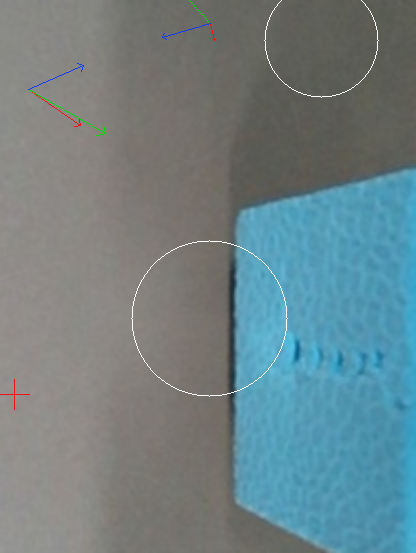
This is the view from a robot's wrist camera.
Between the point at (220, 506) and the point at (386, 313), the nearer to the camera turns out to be the point at (386, 313).
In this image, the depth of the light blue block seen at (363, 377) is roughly 0.121 m.
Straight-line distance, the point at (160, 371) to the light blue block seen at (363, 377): 0.074 m.
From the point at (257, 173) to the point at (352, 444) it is 0.088 m.
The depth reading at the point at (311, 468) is 0.134 m.
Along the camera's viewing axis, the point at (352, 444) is 0.123 m out.
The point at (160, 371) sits 0.187 m from the camera.
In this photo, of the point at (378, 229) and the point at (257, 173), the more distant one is the point at (257, 173).
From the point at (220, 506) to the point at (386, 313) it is 0.089 m.
